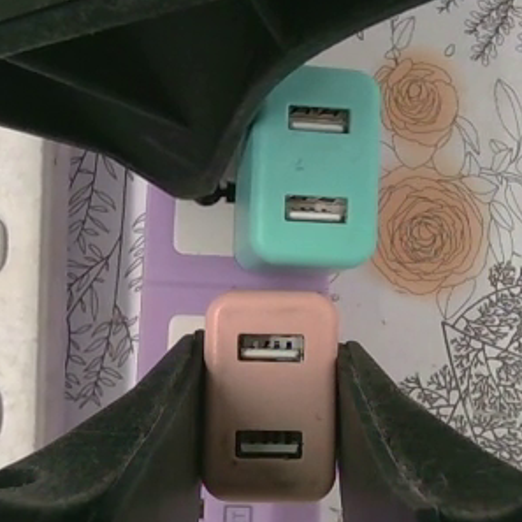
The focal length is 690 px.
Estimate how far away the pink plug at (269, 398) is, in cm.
12.9
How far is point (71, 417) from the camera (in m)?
0.20
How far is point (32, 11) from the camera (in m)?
0.09
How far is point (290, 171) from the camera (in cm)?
13.6
